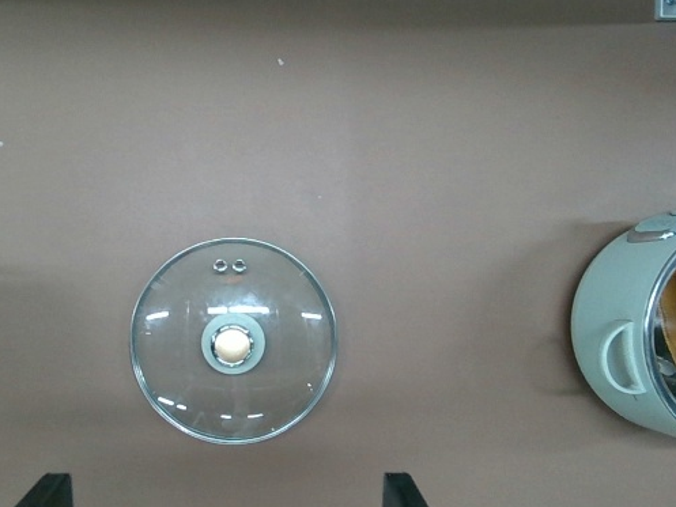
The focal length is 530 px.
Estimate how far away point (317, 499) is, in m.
0.620
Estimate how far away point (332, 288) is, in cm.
62.1
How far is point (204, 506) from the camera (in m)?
0.616
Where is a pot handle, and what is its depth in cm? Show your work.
Position in the image: (616, 344)
Edge pixels: (612, 322), (625, 393)
Apparent span = sqrt((625 - 612)^2 + (393 - 322)^2) = 72 px
Real span ≈ 7.2 cm
Depth = focal length * real span / apparent span = 530 * 7.2 / 72 = 53.0 cm
